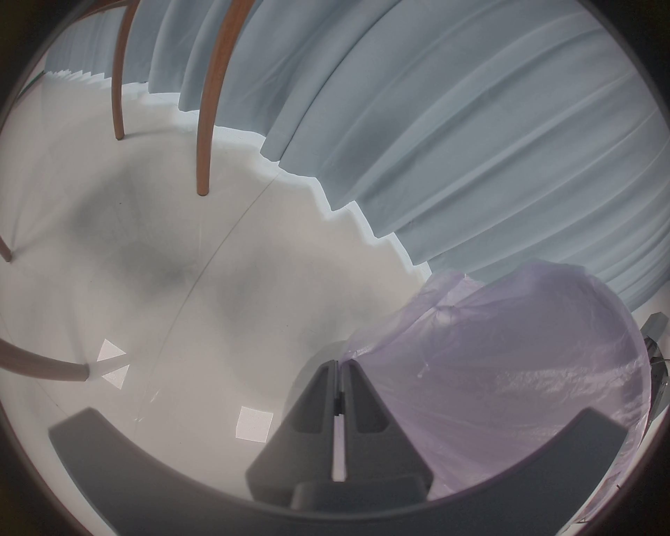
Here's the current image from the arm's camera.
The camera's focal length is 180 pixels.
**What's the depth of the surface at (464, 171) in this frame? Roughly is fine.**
The surface at (464, 171) sits about 14 inches away.

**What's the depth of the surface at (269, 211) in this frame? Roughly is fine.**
The surface at (269, 211) sits about 17 inches away.

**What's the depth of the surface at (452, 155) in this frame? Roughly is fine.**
The surface at (452, 155) sits about 14 inches away.

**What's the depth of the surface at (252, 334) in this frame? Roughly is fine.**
The surface at (252, 334) sits about 12 inches away.

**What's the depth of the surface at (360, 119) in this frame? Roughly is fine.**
The surface at (360, 119) sits about 15 inches away.

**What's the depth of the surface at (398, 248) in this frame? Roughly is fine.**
The surface at (398, 248) sits about 28 inches away.

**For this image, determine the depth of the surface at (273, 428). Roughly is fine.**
Maybe 10 inches.

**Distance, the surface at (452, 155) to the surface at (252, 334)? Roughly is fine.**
~24 inches

